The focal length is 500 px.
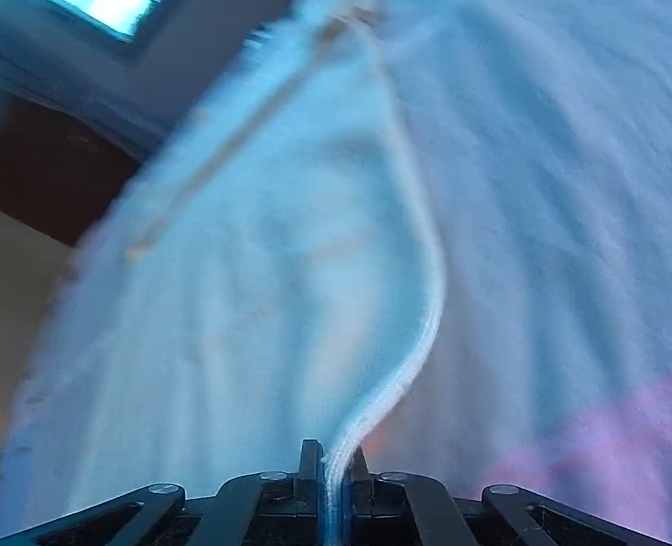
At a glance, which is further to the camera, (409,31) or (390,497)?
(409,31)

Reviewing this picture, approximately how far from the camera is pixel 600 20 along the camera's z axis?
20.0cm

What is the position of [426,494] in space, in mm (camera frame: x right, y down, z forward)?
(17, 40, 84)

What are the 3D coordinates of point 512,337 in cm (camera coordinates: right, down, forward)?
(6.1, 2.1, 16.5)

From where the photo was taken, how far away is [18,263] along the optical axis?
2.468 meters

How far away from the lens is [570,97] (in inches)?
7.70

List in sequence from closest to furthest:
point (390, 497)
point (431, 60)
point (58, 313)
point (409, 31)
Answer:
point (390, 497) < point (431, 60) < point (409, 31) < point (58, 313)

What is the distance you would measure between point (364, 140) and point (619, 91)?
0.147 metres

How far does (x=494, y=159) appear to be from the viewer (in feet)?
0.702

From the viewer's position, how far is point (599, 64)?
7.48 inches

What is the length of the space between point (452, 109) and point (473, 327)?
13.2cm

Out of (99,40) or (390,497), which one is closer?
(390,497)

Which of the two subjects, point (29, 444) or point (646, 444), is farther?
point (29, 444)

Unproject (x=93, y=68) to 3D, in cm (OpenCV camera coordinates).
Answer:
(-112.1, -98.8, 201.6)

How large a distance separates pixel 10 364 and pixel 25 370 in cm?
9.4

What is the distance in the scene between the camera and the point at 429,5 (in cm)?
33.1

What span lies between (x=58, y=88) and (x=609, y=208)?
2.341 metres

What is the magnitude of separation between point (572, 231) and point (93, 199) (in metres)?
2.736

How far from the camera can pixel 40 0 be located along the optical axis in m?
1.751

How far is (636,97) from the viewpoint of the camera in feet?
0.554

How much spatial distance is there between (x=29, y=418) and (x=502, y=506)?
85.7cm

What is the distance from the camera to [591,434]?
0.129m

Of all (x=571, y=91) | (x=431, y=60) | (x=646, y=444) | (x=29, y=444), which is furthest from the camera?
(x=29, y=444)
